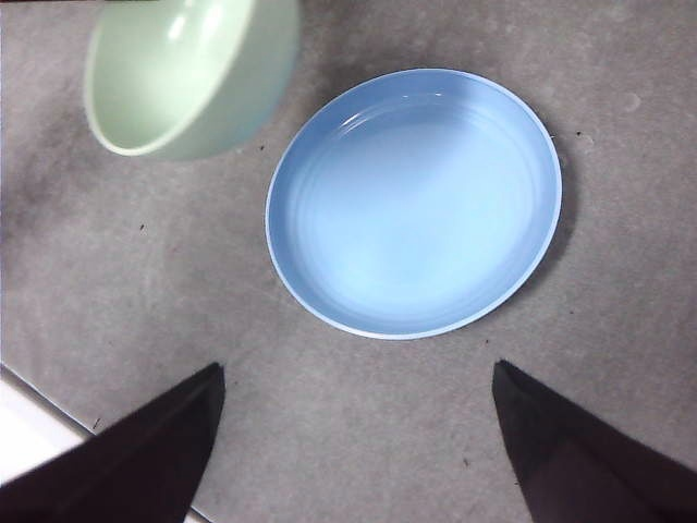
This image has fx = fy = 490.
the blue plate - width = 0.198 m
